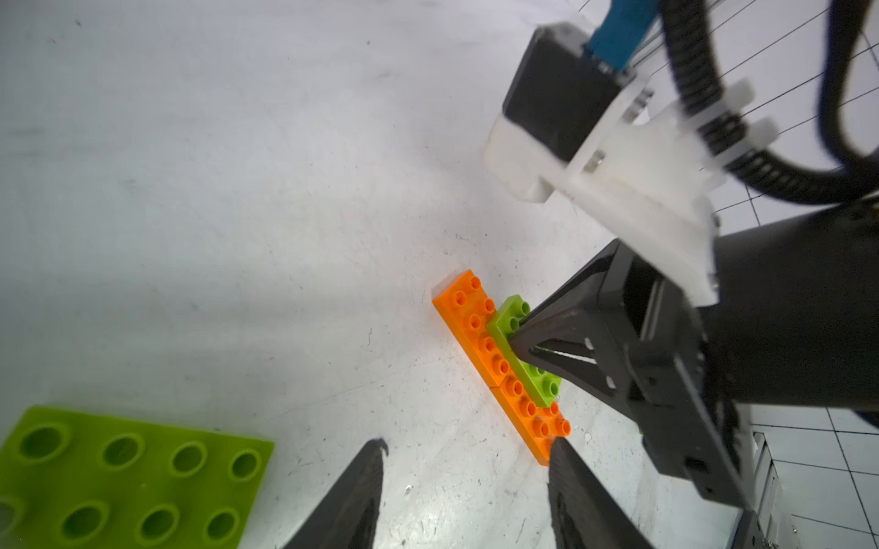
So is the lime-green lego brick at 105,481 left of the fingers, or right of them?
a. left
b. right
a

